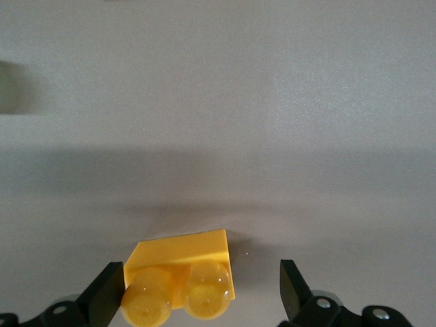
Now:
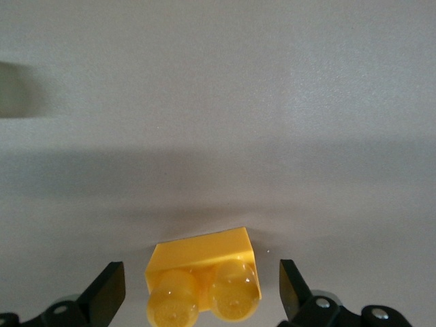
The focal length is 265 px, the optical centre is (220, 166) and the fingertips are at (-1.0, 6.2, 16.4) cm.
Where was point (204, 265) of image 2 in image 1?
[180, 263]
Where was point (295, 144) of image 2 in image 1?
[276, 151]
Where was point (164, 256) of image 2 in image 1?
[144, 253]
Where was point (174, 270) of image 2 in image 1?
[151, 268]
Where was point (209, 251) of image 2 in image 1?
[187, 250]
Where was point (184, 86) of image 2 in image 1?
[171, 90]
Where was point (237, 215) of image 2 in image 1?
[218, 217]
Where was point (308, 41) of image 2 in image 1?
[292, 52]
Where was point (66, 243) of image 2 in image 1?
[51, 238]
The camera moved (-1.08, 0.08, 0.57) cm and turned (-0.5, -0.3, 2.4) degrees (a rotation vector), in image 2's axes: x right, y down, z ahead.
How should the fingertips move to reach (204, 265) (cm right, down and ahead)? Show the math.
Same point in image 1: (180, 263)
Lens distortion: small
Corrected for the turn = (180, 263) rotated by (0.5, 0.3, -2.4) degrees = (186, 262)
Shift in x = 186 - 204 = -18 px
Pixels from centre = 186 - 220 = -34 px
Depth = (focal length * move right - pixels from centre * move ahead) / shift = (265 * (-1.08) - (-34) * 0.57) / (-18) = (-286.2 - (-19.38)) / (-18) = -266.82 / (-18) = 14.8 cm
Right of the camera = (x - centre x) * depth / focal length = (204 - 220) * 14.8 / 265 = -0.9 cm
Down from the camera = (y - centre y) * depth / focal length = (265 - 166) * 14.8 / 265 = 5.5 cm
From the fingertips = (right, down, depth) - fingertips = (-0.9, 5.5, 14.8) - (-1.0, 6.2, 16.4) = (0.1, -0.7, -1.6) cm
Between the fingers? yes
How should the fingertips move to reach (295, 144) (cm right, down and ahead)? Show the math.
Same point in image 1: (276, 151)
Lens distortion: small
Corrected for the turn = (276, 151) rotated by (0.5, 0.3, -2.4) degrees = (277, 146)
Shift in x = 277 - 295 = -18 px
Pixels from centre = 277 - 220 = 57 px
Depth = (focal length * move right - pixels from centre * move ahead) / shift = (265 * (-1.08) - 57 * 0.57) / (-18) = (-286.2 - 32.49) / (-18) = -318.69 / (-18) = 17.7 cm
Right of the camera = (x - centre x) * depth / focal length = (295 - 220) * 17.7 / 265 = 5.0 cm
Down from the camera = (y - centre y) * depth / focal length = (144 - 166) * 17.7 / 265 = -1.5 cm
From the fingertips = (right, down, depth) - fingertips = (5.0, -1.5, 17.7) - (-1.0, 6.2, 16.4) = (6.0, -7.7, 1.3) cm
Between the fingers? no
